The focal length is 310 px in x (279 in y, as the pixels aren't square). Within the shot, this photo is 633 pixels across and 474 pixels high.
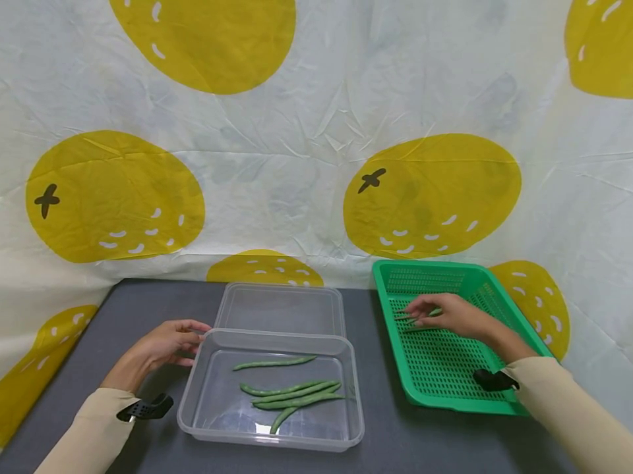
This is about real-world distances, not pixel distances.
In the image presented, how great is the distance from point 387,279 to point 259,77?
54.6 centimetres

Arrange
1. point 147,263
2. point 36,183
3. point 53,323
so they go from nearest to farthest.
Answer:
point 36,183 < point 53,323 < point 147,263

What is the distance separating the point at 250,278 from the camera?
773 millimetres

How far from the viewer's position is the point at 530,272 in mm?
763

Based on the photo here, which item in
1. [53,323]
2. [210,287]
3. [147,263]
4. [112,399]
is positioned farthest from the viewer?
[210,287]

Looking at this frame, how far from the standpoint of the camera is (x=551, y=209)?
66.2 centimetres

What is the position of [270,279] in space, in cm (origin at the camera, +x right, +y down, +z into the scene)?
(-11.8, 12.2, 78.3)

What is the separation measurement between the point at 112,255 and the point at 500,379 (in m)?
0.77

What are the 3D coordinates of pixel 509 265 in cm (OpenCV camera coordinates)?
(43.4, 7.3, 76.4)

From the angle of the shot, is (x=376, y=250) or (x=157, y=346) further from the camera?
(x=376, y=250)

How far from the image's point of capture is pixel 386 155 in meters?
0.58

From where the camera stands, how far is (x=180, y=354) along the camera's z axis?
0.55m

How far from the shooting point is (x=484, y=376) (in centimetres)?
51.4

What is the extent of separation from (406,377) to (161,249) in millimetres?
571

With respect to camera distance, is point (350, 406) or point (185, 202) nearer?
point (350, 406)

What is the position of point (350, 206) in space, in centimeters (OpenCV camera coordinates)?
(6.8, -6.8, 64.3)

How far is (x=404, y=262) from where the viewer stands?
2.434ft

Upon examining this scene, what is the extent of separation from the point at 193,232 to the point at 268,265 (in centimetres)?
20.0

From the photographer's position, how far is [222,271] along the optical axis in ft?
2.48

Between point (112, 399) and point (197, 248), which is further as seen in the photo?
point (197, 248)

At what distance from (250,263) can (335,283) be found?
0.22m

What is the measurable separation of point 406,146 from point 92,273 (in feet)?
2.29

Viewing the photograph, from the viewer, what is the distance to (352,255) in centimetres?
73.2
